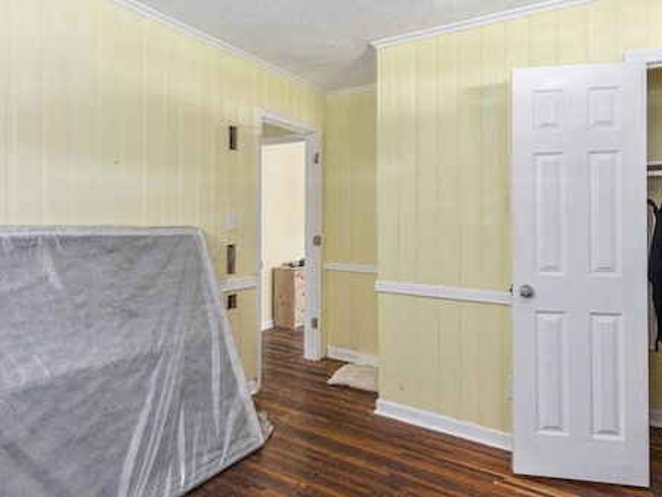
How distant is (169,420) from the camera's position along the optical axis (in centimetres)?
221

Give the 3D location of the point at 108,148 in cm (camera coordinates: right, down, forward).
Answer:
(-121, -55, 234)

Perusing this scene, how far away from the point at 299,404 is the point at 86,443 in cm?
156

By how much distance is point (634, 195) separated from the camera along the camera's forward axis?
216 centimetres

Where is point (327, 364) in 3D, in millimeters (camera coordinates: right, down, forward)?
(-37, 1069, 4095)

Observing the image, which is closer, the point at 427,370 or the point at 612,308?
the point at 612,308

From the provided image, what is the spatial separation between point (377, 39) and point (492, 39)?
0.74m

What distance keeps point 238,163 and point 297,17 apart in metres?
1.09

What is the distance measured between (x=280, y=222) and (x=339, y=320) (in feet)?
6.39

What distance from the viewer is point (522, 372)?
7.77ft

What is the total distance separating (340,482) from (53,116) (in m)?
2.31

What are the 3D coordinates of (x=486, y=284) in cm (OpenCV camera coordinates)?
(95, 22, 268)

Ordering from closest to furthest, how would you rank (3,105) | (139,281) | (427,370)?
(3,105)
(139,281)
(427,370)

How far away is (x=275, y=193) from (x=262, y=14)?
3229mm

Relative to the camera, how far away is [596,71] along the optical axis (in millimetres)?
2183

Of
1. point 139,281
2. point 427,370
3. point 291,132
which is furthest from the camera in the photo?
point 291,132

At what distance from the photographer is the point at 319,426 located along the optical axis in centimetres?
286

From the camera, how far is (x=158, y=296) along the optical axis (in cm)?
237

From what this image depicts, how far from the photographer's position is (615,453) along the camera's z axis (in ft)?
7.33

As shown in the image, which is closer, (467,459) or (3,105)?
(3,105)

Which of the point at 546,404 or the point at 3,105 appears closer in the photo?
the point at 3,105

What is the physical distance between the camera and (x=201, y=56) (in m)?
2.82

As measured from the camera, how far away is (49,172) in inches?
82.8
